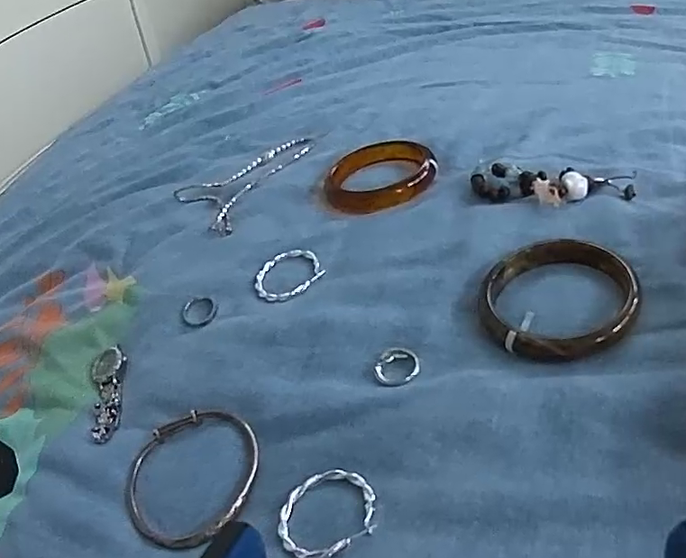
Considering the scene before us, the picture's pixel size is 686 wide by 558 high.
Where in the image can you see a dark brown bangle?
[619, 306]

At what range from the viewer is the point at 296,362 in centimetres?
26.3

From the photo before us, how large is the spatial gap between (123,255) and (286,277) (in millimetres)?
155

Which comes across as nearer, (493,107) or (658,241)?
(658,241)

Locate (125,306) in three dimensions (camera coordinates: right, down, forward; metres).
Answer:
(-0.142, 0.013, 0.341)

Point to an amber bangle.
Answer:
(380, 176)

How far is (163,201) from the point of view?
0.441 meters

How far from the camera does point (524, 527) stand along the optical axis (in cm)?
16.5

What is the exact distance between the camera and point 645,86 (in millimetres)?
435

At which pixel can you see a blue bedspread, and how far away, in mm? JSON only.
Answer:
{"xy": [473, 54], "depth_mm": 565}

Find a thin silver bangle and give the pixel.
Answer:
(149, 482)

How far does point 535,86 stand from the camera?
0.454 metres

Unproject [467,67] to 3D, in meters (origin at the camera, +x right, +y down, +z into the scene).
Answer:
(0.116, -0.221, 0.531)

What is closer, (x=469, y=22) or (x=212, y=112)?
(x=212, y=112)

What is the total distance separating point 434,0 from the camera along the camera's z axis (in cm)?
88.4

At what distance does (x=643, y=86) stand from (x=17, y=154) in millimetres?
1257

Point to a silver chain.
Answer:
[243,182]

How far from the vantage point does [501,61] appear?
529mm

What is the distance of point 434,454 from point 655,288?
13.0cm

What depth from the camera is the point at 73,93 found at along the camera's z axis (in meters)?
1.269

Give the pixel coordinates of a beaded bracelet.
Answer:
(545, 185)

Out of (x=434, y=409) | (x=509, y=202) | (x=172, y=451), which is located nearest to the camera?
(x=434, y=409)

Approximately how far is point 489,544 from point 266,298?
18.6 cm
